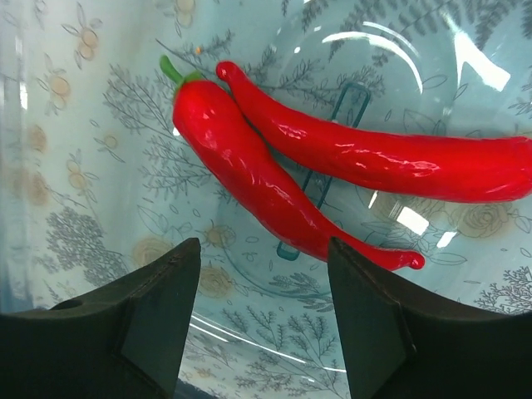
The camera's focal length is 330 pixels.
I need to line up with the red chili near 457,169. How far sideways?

Right 8.1 centimeters

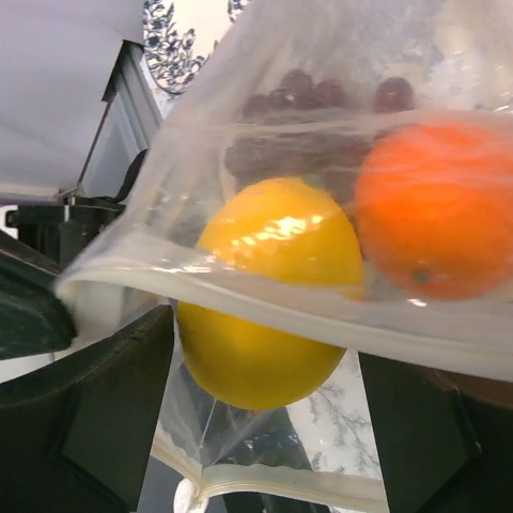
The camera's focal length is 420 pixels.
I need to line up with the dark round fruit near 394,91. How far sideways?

Right 7.4 centimeters

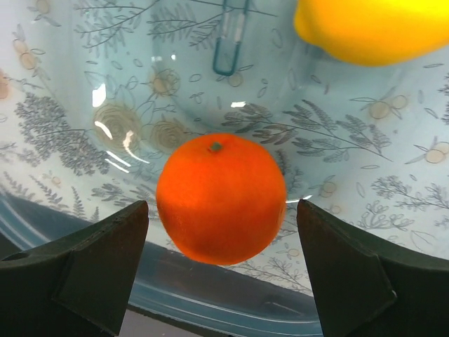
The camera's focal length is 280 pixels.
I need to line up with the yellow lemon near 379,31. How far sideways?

Right 5.6 centimeters

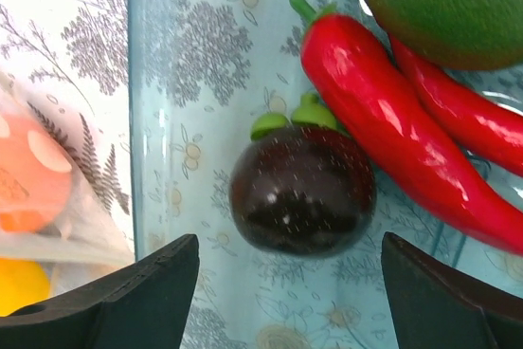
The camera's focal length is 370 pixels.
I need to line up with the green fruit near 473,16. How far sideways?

Right 5.5 centimeters

